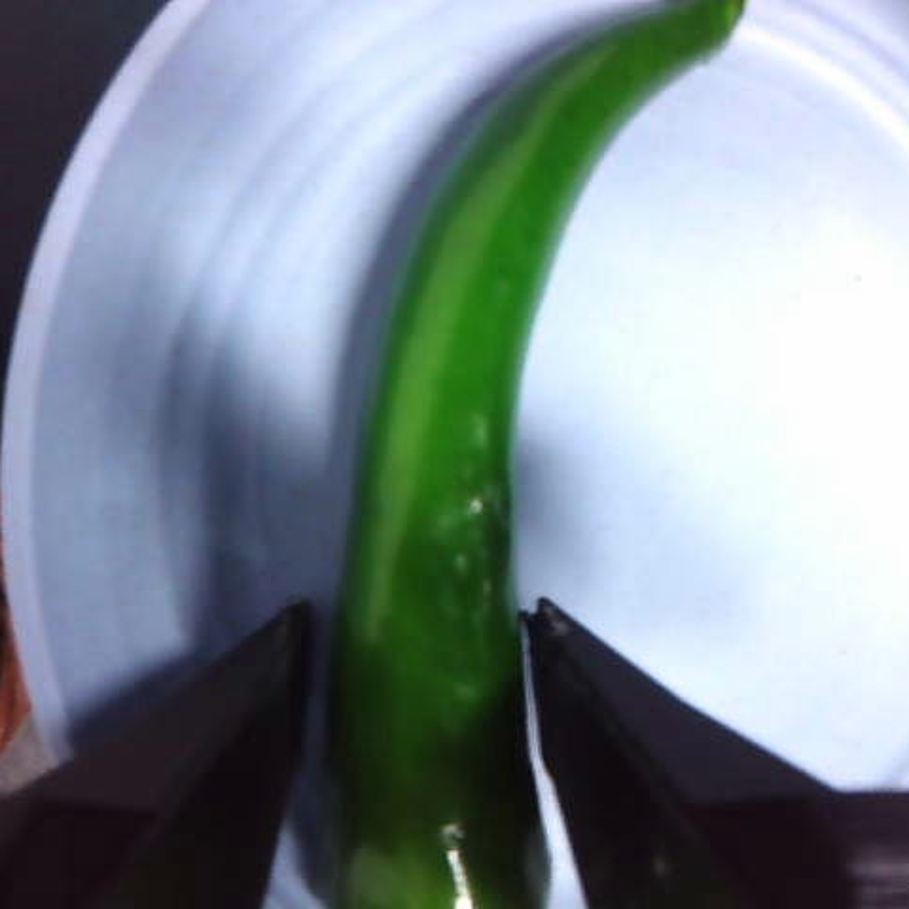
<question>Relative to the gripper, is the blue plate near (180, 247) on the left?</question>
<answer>yes</answer>
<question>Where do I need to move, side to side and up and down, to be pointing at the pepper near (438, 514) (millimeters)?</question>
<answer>2 millimetres right, then 25 millimetres up</answer>
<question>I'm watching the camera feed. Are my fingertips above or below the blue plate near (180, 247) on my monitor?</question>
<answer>below</answer>
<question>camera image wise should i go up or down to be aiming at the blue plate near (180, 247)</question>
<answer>up</answer>
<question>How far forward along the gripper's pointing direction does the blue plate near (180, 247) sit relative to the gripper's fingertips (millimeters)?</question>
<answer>about 6 millimetres</answer>
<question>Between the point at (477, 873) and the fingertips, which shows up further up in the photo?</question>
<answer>the fingertips</answer>
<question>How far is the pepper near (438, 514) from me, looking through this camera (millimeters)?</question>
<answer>about 112 millimetres</answer>
